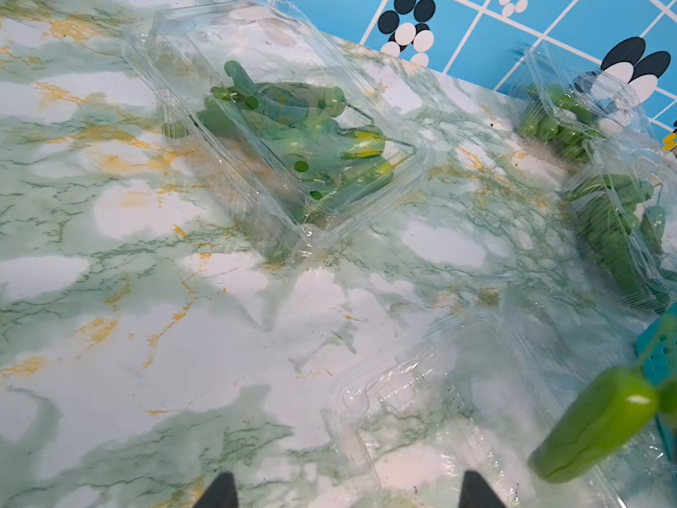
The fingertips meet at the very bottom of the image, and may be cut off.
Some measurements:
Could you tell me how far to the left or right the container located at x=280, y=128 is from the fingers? 3.8 centimetres to the left, approximately.
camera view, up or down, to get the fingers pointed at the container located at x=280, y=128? Shift up.
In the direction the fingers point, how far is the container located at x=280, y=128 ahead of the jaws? Looks like 20.0 centimetres.
